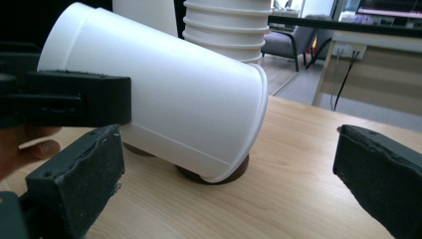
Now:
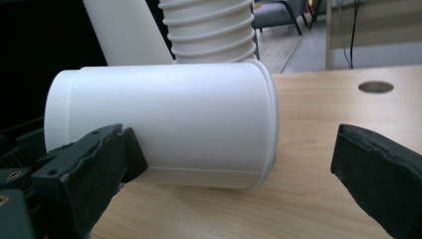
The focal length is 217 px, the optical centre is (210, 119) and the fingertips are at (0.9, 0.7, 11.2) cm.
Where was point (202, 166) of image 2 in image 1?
[183, 139]
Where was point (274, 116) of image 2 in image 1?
[259, 117]
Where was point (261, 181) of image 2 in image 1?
[227, 174]
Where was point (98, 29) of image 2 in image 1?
out of view
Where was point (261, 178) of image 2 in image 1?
[228, 170]
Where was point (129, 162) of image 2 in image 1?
[117, 110]
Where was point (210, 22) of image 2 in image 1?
[228, 17]
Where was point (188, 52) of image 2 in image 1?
[198, 38]
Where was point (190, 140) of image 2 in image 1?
[180, 109]
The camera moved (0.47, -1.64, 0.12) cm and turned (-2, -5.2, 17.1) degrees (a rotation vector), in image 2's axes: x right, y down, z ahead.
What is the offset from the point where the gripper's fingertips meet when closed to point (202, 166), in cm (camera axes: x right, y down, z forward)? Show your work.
Same point in image 1: (183, 139)
Lens distortion: small
With the camera's turn undone = (183, 139) rotated by (2, 5.2, -17.1) degrees = (208, 135)
Disparity in y = 135 - 166 = -31 px
Pixels from centre = 135 - 119 = 16 px
Depth = (focal length × move down - pixels from centre × move ahead) / disparity = (217 × (-1.64) - 16 × 0.12) / (-31) = (-355.88 - 1.92) / (-31) = -357.8 / (-31) = 11.5 cm
Right of the camera = (x - centre x) × depth / focal length = (202 - 210) × 11.5 / 217 = -0.4 cm
Down from the camera = (y - centre y) × depth / focal length = (166 - 119) × 11.5 / 217 = 2.5 cm
From the fingertips = (right, down, depth) - fingertips = (-0.4, 2.5, 11.5) - (0.9, 0.7, 11.2) = (-1.3, 1.8, 0.3) cm
If I closed now, would that point be between the fingertips? no
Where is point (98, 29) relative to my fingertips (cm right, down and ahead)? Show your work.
Same point in image 1: out of view, so can't triangulate
Depth by eye ≈ 24.6 cm
Right of the camera = (x - centre x) × depth / focal length = (98 - 210) × 24.6 / 217 = -12.7 cm
Down from the camera = (y - centre y) × depth / focal length = (29 - 119) × 24.6 / 217 = -10.2 cm
From the fingertips = (right, down, depth) - fingertips = (-12.7, -10.2, 24.6) - (0.9, 0.7, 11.2) = (-13.6, -10.9, 13.4) cm
If I closed now, would that point be between the fingertips? no
